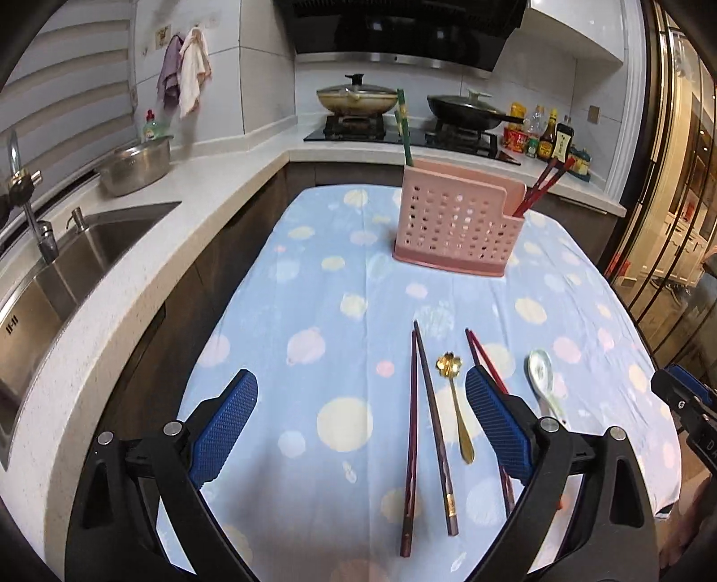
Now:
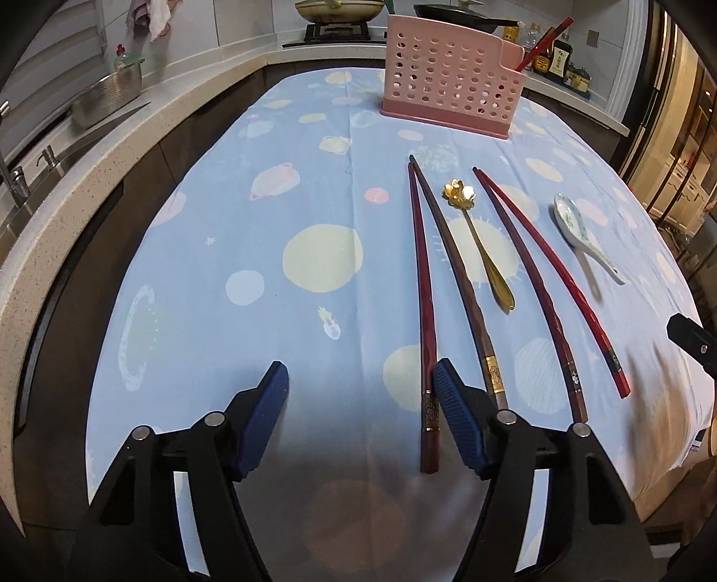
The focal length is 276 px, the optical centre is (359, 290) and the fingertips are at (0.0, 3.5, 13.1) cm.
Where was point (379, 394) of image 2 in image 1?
[378, 515]
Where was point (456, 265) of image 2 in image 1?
[436, 431]
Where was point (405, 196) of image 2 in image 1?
[406, 368]
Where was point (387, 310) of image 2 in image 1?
[387, 466]
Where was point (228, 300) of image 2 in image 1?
[281, 452]
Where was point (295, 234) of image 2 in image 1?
[324, 405]
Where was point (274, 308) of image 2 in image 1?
[313, 460]
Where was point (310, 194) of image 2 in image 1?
[334, 365]
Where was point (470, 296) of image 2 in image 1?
[442, 455]
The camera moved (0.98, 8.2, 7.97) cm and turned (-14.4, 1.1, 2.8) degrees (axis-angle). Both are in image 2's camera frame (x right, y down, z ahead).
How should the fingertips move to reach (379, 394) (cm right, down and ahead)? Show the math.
In image 1: (378, 515)
Lens distortion: too large to triangulate
Depth by eye ≈ 12.3 cm
Right of the camera ≈ 1.0 cm
Down from the camera ≈ 4.9 cm
Offset = (right, down, depth) − fingertips = (1.0, 4.9, 12.3) − (0.0, 3.5, 13.1) = (1.0, 1.4, -0.8) cm
Would the fingertips close on that exact spot? maybe
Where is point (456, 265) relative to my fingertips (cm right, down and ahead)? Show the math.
In image 1: (436, 431)
Lens distortion: too large to triangulate
Depth by eye ≈ 16.7 cm
Right of the camera ≈ 6.1 cm
Down from the camera ≈ -1.6 cm
Offset = (right, down, depth) − fingertips = (6.1, -1.6, 16.7) − (0.0, 3.5, 13.1) = (6.1, -5.1, 3.6) cm
Would the fingertips close on that exact spot? no
